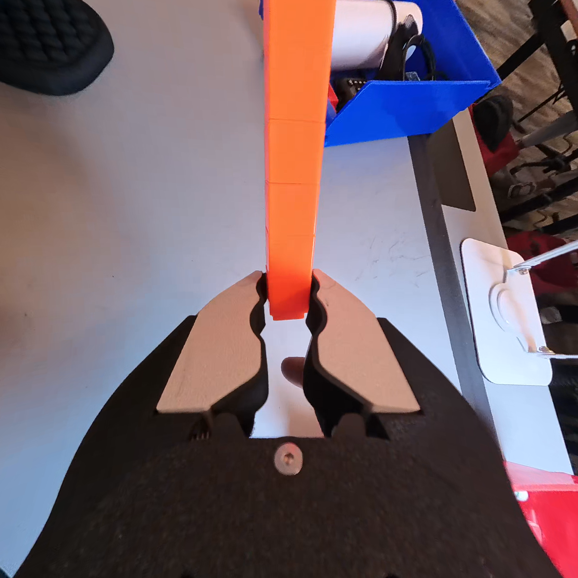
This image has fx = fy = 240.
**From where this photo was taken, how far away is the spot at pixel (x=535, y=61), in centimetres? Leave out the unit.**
290.9

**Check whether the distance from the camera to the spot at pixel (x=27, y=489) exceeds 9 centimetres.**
Yes

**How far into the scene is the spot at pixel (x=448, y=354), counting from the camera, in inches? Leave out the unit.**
12.9

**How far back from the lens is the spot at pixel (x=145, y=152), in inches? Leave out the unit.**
9.9

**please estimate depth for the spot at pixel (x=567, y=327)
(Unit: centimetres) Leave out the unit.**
173.9

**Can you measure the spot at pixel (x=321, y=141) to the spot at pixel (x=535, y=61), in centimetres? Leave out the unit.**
487.8

